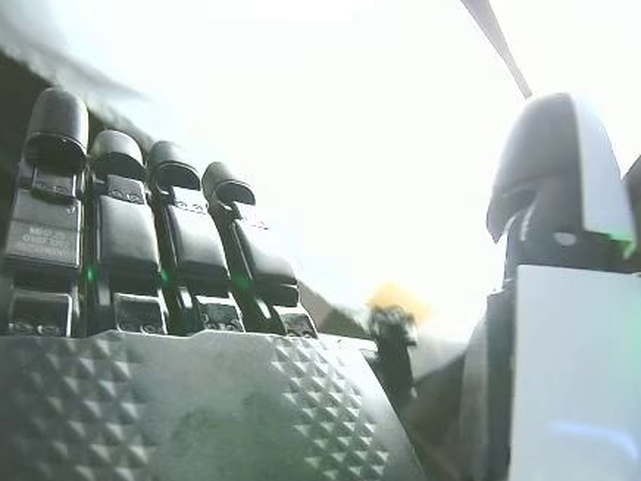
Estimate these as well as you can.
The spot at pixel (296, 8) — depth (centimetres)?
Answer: Looks like 51.5 centimeters.
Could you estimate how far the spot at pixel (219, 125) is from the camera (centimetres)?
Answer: The camera is 53.6 centimeters from the spot at pixel (219, 125).
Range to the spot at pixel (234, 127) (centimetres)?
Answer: Depth: 54.0 centimeters.
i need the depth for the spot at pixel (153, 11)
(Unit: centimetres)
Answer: The spot at pixel (153, 11) sits about 48.1 centimeters away.
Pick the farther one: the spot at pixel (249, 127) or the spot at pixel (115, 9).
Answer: Probably the spot at pixel (249, 127).
